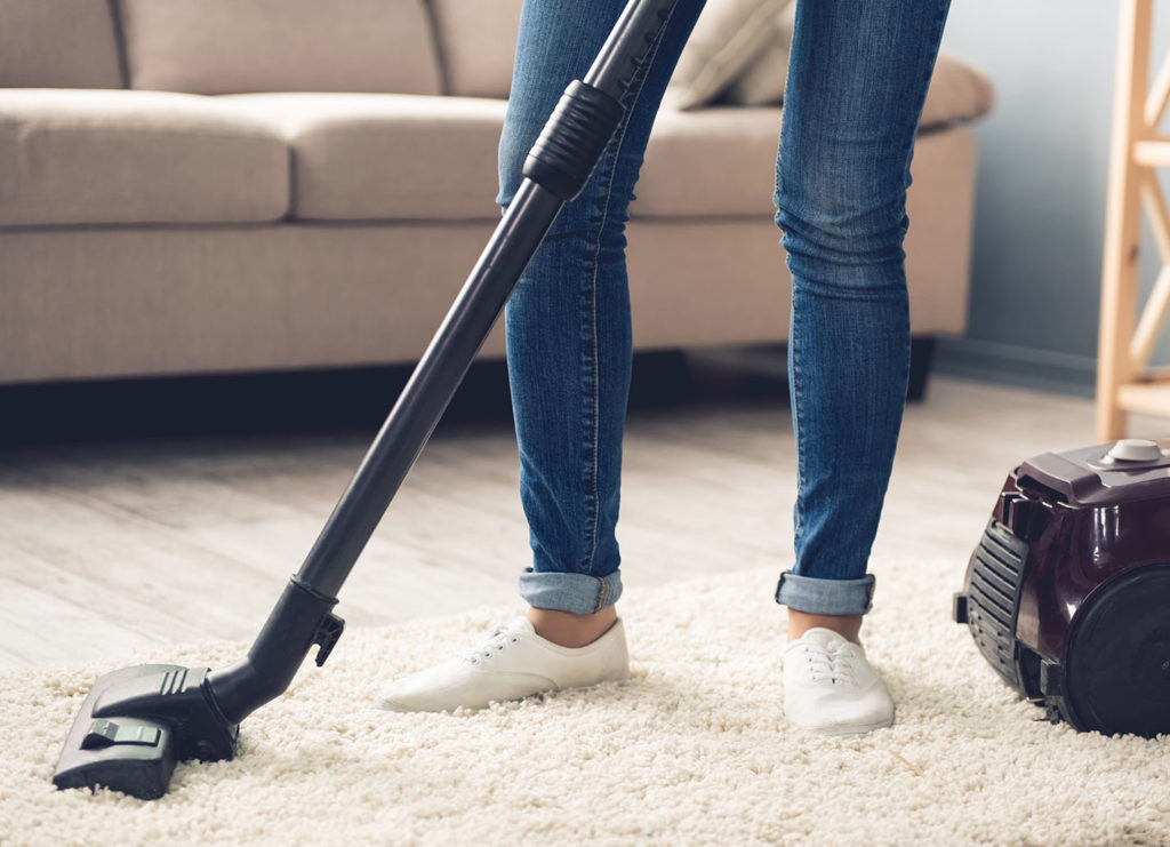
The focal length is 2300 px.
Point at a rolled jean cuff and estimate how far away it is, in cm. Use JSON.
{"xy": [570, 591], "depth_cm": 241.2}
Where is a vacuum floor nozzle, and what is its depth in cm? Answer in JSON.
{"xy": [144, 730], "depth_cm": 214.7}
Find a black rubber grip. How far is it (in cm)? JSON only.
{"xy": [574, 141], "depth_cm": 208.1}
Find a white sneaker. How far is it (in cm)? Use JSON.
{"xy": [509, 669], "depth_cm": 240.1}
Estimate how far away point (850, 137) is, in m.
2.330
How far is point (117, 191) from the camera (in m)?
3.585
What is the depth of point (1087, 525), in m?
2.319
